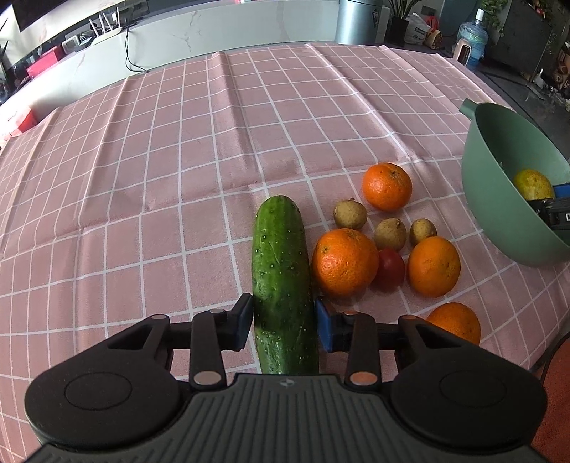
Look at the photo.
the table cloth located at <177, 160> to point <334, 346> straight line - 236 mm
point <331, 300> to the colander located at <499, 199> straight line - 162 mm
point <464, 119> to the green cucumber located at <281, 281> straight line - 386 mm
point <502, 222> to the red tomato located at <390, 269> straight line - 116 mm
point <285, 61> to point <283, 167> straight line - 257 mm
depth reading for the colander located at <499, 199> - 164 mm
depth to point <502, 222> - 170 mm
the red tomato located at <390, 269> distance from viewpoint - 177 mm
